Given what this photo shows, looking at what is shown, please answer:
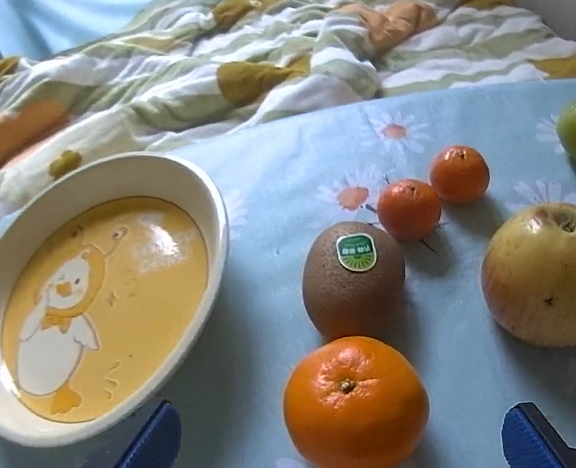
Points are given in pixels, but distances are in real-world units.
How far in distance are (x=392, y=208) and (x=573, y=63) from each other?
590 mm

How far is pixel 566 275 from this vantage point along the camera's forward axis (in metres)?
0.145

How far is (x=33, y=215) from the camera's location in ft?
0.901

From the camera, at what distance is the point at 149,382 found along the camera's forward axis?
6.60 inches

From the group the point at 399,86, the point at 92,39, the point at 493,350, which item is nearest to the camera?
the point at 493,350

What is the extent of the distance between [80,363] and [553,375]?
259 mm

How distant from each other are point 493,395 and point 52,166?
2.366 ft

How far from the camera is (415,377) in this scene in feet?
0.490

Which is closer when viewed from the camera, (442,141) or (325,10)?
(442,141)

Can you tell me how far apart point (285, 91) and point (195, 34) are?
542 mm

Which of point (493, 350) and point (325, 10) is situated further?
point (325, 10)

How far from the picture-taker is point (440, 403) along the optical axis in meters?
0.174

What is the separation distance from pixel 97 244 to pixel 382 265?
0.196 metres

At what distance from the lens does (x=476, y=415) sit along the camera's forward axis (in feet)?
0.542

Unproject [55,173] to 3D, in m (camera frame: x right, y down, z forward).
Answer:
(-0.401, -0.114, 0.636)

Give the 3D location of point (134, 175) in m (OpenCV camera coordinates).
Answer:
(-0.110, -0.043, 0.282)

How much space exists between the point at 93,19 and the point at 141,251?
140.5cm

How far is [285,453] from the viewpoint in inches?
6.77

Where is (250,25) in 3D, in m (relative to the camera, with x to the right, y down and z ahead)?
(-0.108, -0.524, 0.954)

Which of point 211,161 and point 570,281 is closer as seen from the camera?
point 570,281

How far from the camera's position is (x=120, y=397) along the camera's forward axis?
0.642 ft

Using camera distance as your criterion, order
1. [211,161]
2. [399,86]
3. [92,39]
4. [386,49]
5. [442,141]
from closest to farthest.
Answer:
1. [442,141]
2. [211,161]
3. [399,86]
4. [386,49]
5. [92,39]

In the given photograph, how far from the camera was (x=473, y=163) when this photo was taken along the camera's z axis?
0.751 ft
